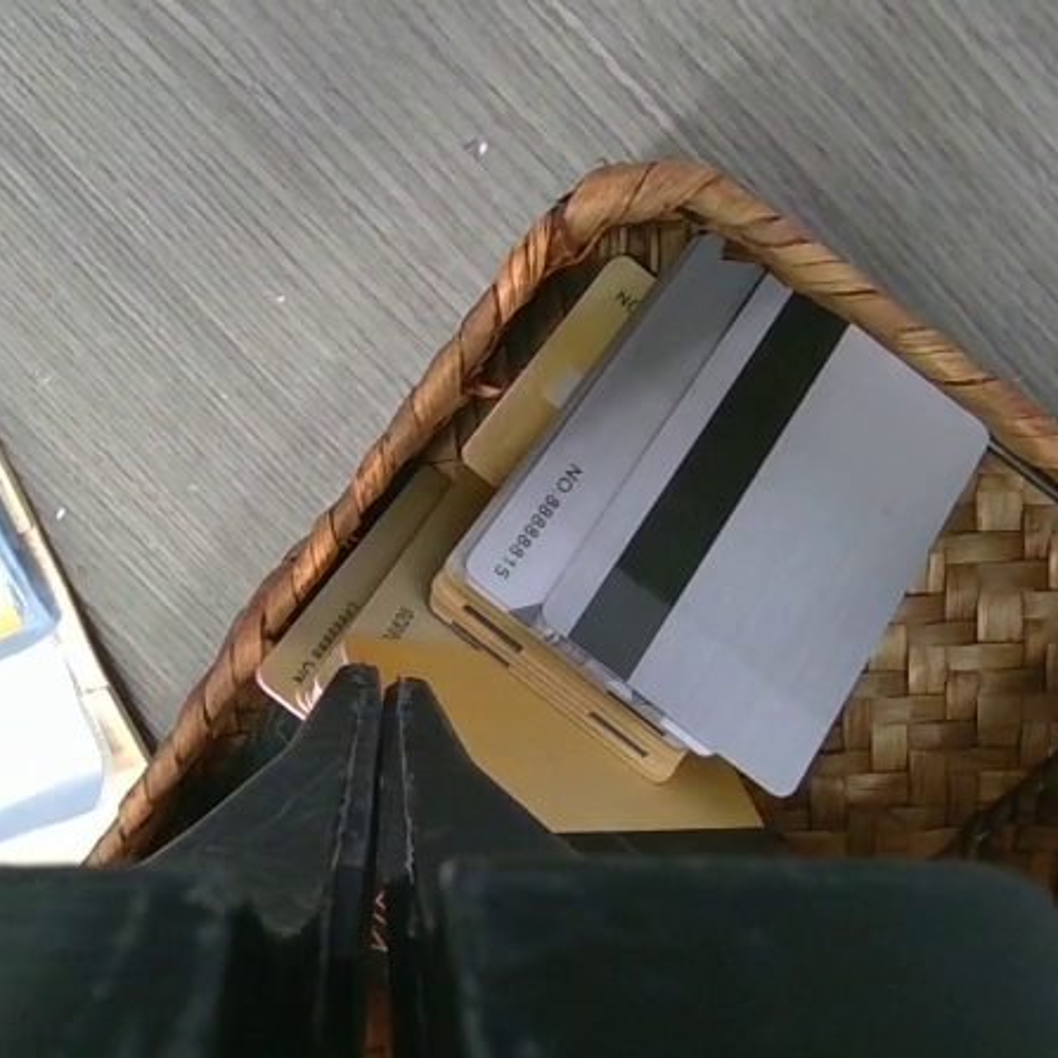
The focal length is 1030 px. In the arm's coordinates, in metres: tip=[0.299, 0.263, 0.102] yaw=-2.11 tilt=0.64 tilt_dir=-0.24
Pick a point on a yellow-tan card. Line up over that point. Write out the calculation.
Yellow-tan card: pixel (614, 294)
Going straight down, the gripper lands at: (419, 623)
Gap right in the image ≈ 0.029 m
Gap up in the image ≈ 0.055 m
Image right, in the arm's axes = (cos(yaw), sin(yaw)) = (cos(-2.11), sin(-2.11)) = (-0.513, -0.858)
Image up, in the arm's axes = (-sin(yaw), cos(yaw)) = (0.858, -0.513)
Move = gap right · image right + gap up · image up = 0.029 · (-0.513, -0.858) + 0.055 · (0.858, -0.513) = (0.032, -0.053) m
New position = tip + move = (0.299, 0.263) + (0.032, -0.053) = (0.331, 0.210) m
Length of the move = √(0.032² + (-0.053)²) = 0.062 m
Lined up before the move (within 0.02 m)? 0.062 ≥ 0.02, so no
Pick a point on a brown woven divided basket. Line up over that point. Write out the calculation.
Brown woven divided basket: pixel (1040, 621)
Going straight down, the gripper lands at: (419, 623)
Gap right in the image ≈ 0.120 m
Gap up in the image ≈ -0.009 m
Image right, in the arm's axes = (cos(yaw), sin(yaw)) = (cos(-2.11), sin(-2.11)) = (-0.513, -0.858)
Image up, in the arm's axes = (-sin(yaw), cos(yaw)) = (0.858, -0.513)
Move = gap right · image right + gap up · image up = 0.120 · (-0.513, -0.858) + (-0.009) · (0.858, -0.513) = (-0.069, -0.098) m
New position = tip + move = (0.299, 0.263) + (-0.069, -0.098) = (0.230, 0.165) m
Length of the move = √((-0.069)² + (-0.098)²) = 0.120 m
Lined up before the move (within 0.02 m)? 0.120 ≥ 0.02, so no
